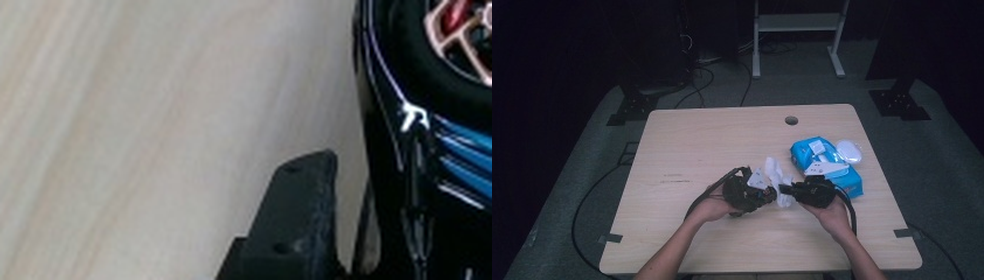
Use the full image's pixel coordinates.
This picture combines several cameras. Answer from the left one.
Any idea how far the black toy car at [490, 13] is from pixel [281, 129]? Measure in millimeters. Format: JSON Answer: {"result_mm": 106}
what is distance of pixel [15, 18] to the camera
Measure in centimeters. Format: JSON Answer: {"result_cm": 22.3}
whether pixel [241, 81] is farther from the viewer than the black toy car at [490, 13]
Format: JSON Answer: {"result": true}
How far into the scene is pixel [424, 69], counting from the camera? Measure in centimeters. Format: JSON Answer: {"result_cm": 7.4}
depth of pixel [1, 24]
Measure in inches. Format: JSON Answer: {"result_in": 8.8}
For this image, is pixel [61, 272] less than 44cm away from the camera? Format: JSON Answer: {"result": true}
